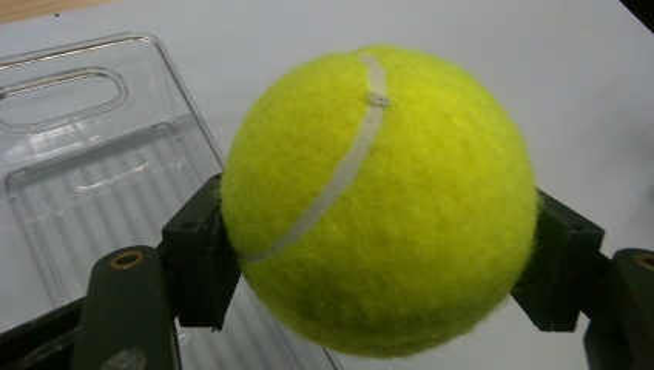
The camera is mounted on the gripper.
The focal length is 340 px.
Let me know the depth of point [225, 96].
=> Close to 24.3 cm.
Need depth of the fuzzy yellow tennis ball at [377, 204] from the camera.
=> Roughly 5.5 cm.
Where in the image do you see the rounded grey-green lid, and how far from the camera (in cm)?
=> This image doesn't seem to have a rounded grey-green lid in it.
